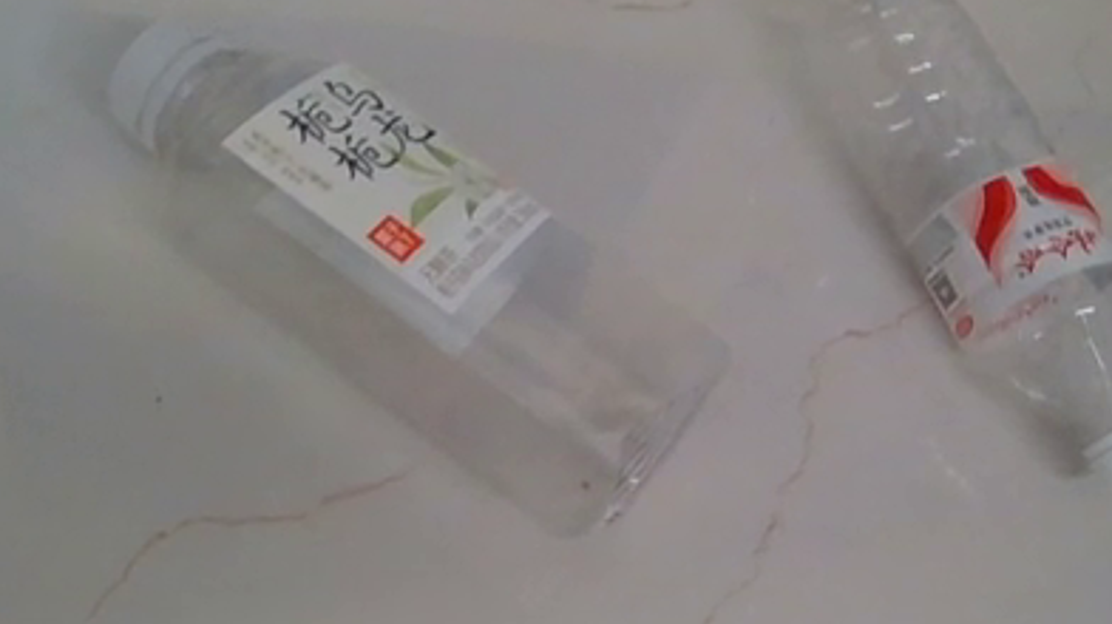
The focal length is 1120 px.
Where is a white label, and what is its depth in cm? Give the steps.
Position in the image: (338, 146)
Endpoints: (280, 100), (498, 264)
Size in the image = √((498 − 280)² + (264 − 100)²) = 273 px
Actual size ≈ 7.8 cm
Depth = focal length × actual size / size in the image = 1120 × 7.8 / 273 = 32.0 cm
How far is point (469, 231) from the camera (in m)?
0.315
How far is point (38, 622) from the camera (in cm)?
27.3
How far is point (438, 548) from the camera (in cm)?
32.1
